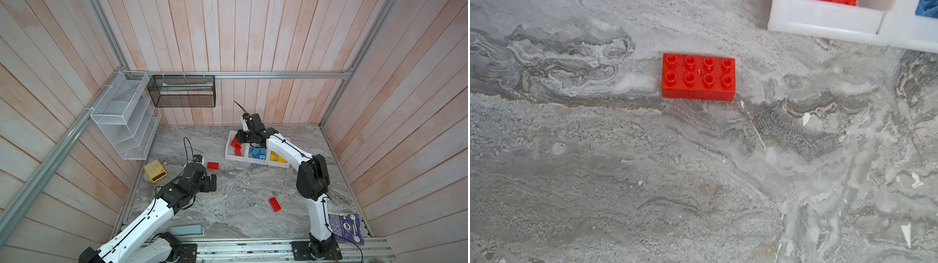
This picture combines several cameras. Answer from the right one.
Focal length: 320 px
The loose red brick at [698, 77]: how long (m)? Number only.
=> 0.063
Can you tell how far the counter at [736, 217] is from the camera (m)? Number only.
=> 0.265
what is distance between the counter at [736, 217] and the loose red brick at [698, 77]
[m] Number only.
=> 0.116
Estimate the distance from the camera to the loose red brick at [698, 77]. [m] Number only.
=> 0.275
